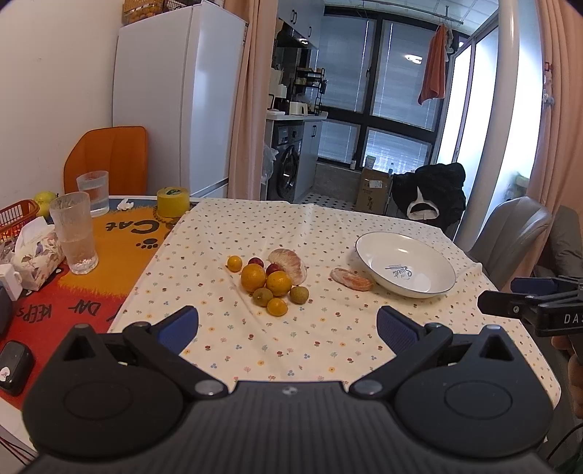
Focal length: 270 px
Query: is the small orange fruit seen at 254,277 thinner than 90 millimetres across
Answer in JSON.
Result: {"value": true}
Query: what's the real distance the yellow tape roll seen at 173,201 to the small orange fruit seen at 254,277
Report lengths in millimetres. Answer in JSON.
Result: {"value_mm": 317}
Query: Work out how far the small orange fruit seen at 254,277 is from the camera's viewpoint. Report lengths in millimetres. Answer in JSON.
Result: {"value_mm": 384}
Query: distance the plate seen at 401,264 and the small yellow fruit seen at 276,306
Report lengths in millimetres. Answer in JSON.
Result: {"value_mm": 295}
